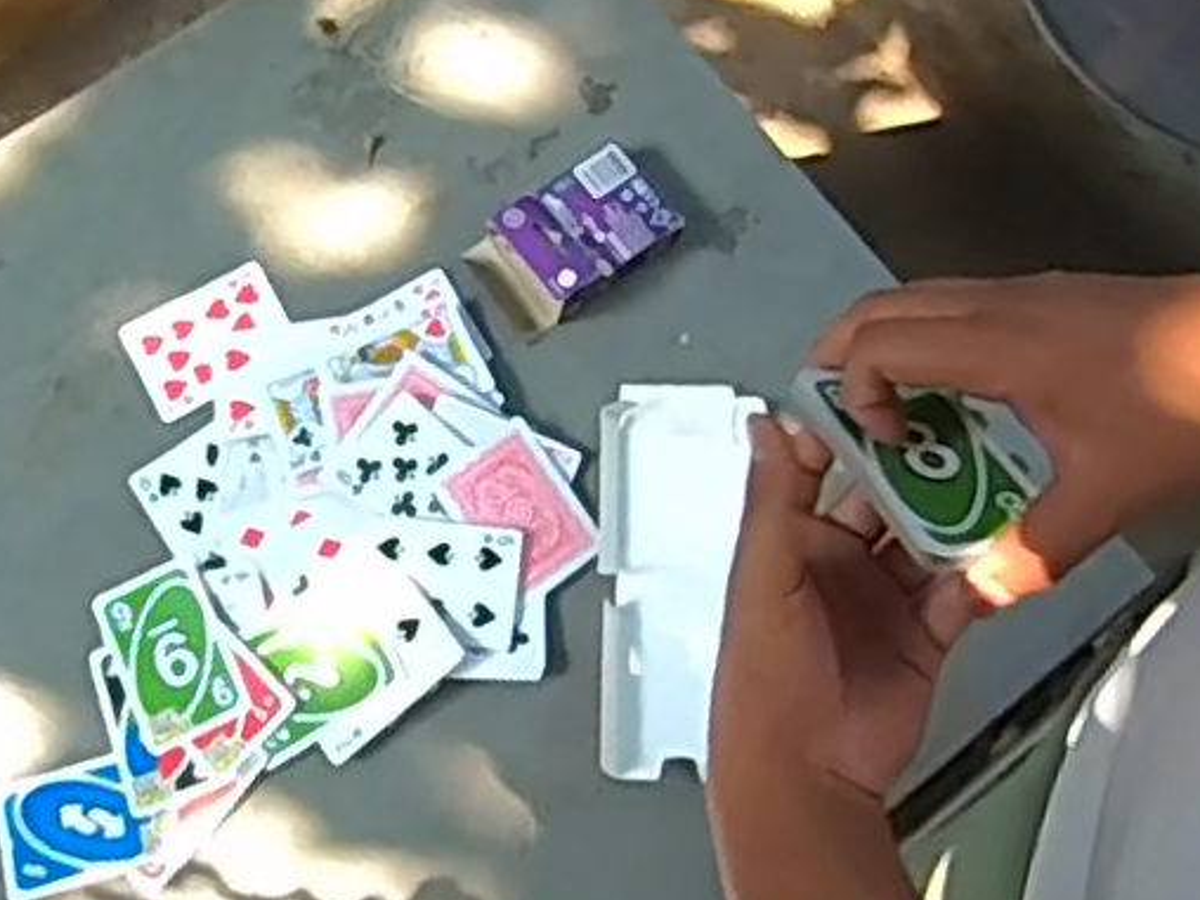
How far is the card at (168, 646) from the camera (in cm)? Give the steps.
Endpoints: (138, 576), (204, 729)
Real size ≈ 8.7 cm
Size in the image = sqrt((204 - 138)^2 + (729 - 576)^2) = 167 px
Focal length ≈ 1470 px
Depth = focal length * real size / size in the image = 1470 * 8.7 / 167 = 76.6 cm
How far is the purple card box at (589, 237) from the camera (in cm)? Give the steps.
Endpoints: (495, 289), (654, 180)
Real size ≈ 11.1 cm
Size in the image = sqrt((654 - 495)^2 + (289 - 180)^2) = 193 px
Depth = focal length * real size / size in the image = 1470 * 11.1 / 193 = 84.5 cm
